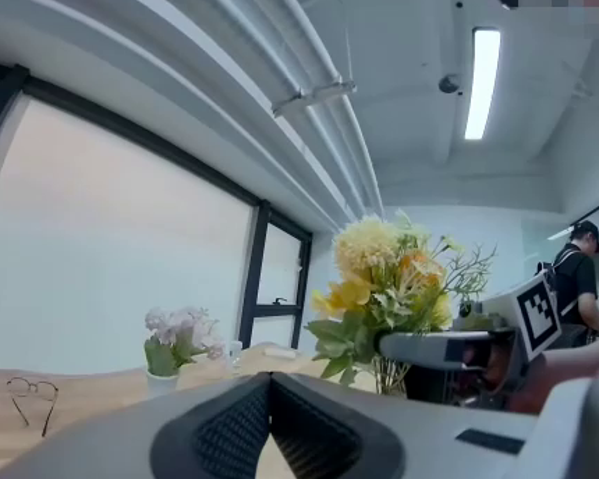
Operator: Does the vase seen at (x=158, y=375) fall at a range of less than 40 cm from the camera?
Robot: Yes.
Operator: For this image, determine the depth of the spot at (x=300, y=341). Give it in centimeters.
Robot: 223.8 cm or so.
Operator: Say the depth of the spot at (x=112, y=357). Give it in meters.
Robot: I'd estimate 0.669 m.
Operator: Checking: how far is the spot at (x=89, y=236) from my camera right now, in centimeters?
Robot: Approximately 65.4 cm.
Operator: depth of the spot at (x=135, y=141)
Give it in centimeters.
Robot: It's about 83.5 cm away.
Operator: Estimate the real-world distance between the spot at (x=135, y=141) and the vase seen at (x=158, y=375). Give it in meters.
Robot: Estimated: 1.114 m.
